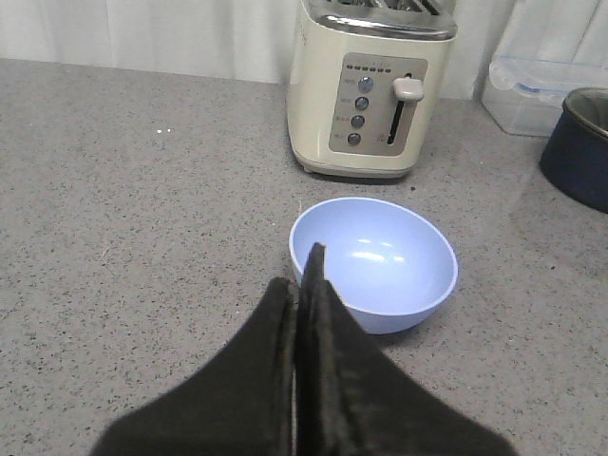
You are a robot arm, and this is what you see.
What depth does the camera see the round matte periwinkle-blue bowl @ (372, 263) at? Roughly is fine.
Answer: 427 millimetres.
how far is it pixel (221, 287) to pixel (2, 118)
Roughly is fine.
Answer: 386 millimetres.
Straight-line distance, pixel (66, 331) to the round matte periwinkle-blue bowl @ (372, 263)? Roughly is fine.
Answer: 254 millimetres.
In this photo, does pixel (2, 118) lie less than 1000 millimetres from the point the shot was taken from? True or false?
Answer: True.
